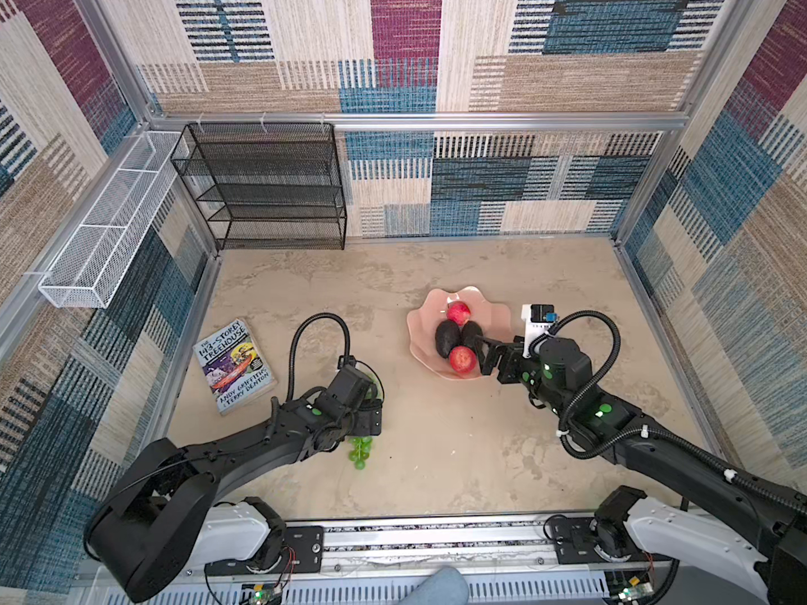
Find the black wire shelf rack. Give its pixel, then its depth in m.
(259, 186), 1.129 m
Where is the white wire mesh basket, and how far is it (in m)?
(88, 270), 0.718 m
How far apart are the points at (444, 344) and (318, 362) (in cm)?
29.5
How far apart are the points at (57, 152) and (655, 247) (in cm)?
131.2
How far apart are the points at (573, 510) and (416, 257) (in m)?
0.695
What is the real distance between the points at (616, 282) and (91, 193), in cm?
120.1
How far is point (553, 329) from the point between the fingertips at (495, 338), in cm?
14.6
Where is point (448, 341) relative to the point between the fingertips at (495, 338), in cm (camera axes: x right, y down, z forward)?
-7.4, 2.4, 13.5
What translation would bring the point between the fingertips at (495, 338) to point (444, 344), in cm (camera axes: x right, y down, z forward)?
-8.3, 3.3, 14.1
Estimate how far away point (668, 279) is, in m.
1.068
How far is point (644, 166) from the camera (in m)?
1.094
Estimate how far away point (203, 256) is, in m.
1.242
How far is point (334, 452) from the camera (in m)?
0.764
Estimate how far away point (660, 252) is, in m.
1.093
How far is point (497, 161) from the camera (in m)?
1.091
